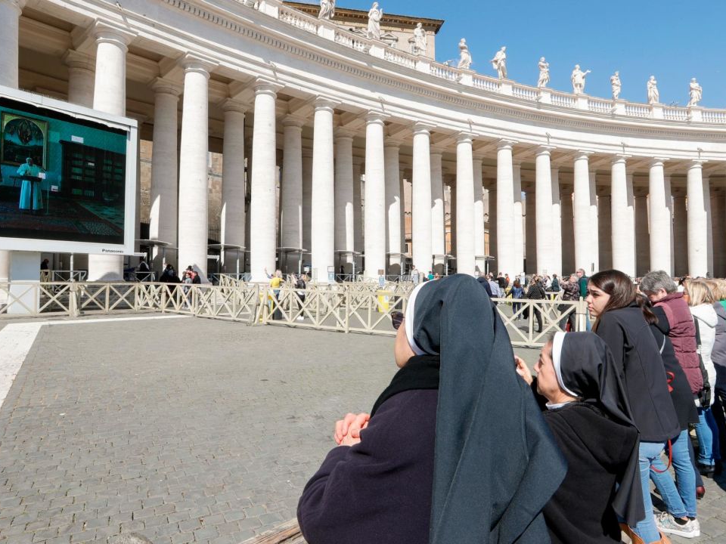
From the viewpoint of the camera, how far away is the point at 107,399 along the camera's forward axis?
5966 millimetres

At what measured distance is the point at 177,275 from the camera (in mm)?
19907

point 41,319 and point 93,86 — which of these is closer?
point 41,319

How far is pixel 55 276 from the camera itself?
2076cm

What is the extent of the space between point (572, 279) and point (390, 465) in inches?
716

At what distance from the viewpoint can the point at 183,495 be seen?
3.61 m

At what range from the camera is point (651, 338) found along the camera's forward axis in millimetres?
2920

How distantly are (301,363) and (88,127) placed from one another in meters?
12.0

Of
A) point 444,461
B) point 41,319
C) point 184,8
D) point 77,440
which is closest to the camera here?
point 444,461

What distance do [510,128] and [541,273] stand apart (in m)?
9.82

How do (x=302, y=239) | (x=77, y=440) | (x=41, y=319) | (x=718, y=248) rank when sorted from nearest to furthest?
(x=77, y=440)
(x=41, y=319)
(x=302, y=239)
(x=718, y=248)

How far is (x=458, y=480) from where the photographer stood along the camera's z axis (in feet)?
3.98

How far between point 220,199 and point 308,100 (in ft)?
58.5

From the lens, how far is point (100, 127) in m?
15.4

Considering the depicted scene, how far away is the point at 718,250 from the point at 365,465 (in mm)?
49515

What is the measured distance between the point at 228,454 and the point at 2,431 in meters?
2.48

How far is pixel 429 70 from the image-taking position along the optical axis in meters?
27.4

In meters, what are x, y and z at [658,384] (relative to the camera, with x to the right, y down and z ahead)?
(1.90, 0.72, 2.92)

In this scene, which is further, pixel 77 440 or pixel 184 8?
pixel 184 8

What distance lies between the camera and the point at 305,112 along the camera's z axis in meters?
26.7

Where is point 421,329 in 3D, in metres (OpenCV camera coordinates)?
(0.18, 0.18, 1.43)

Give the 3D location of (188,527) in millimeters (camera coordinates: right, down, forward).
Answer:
(-1180, 1740, 3177)

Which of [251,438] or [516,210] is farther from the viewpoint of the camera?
[516,210]
